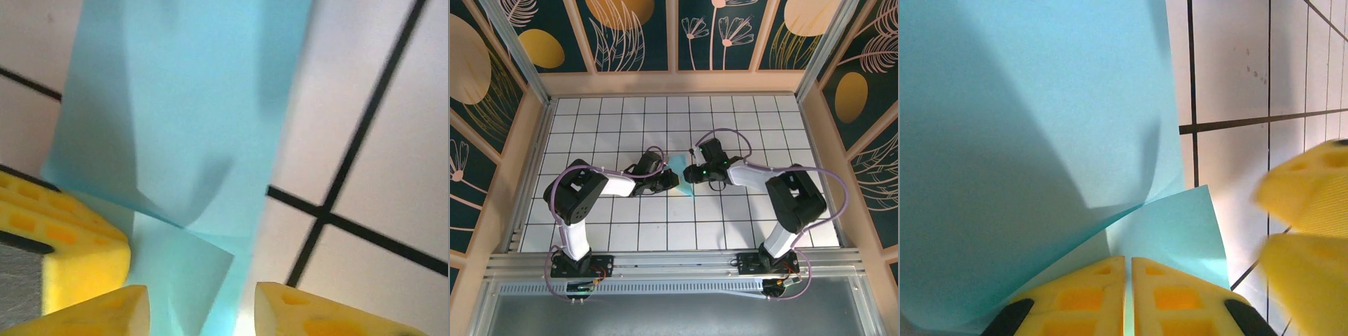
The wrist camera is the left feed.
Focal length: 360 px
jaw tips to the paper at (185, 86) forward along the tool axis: 6.7cm
